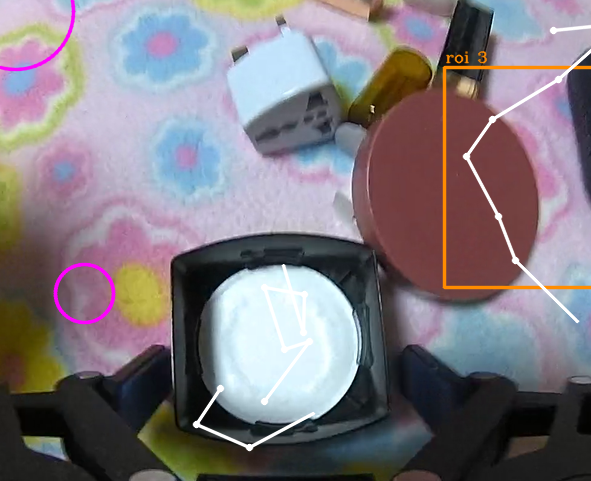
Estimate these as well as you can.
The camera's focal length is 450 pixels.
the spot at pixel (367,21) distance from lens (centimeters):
20
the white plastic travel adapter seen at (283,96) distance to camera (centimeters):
15
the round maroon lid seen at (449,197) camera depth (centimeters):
14
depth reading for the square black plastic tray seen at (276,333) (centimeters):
12
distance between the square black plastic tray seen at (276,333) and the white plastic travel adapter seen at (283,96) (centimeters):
8
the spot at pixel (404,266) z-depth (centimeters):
14
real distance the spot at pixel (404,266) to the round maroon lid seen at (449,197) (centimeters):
3
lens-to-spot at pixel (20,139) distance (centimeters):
18
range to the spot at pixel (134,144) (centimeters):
18
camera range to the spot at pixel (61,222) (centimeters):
16
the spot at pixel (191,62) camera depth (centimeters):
19
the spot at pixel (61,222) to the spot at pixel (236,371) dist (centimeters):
10
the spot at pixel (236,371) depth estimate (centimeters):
12
